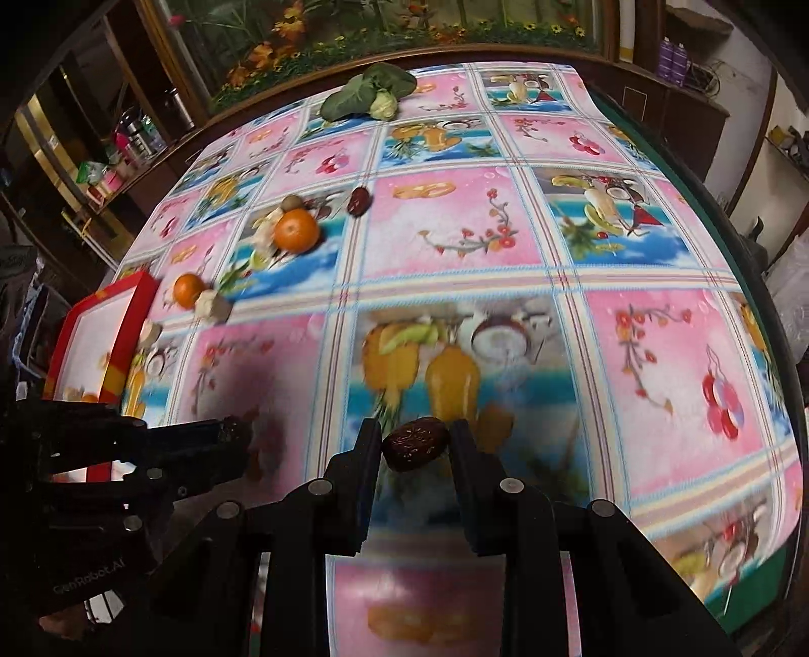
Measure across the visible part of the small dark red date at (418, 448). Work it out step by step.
Physical size ≈ 1.8 cm
Edge pixels: (406, 423), (426, 463)
Apparent size = √((426 - 406)² + (463 - 423)²) = 45 px
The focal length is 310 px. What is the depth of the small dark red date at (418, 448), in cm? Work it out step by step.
Depth = focal length × physical size / apparent size = 310 × 1.8 / 45 = 12.4 cm
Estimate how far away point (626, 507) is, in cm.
11.1
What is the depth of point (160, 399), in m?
0.197
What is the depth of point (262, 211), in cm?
28.3
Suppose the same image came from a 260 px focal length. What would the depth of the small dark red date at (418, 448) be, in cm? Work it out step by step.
Depth = focal length × physical size / apparent size = 260 × 1.8 / 45 = 10.4 cm
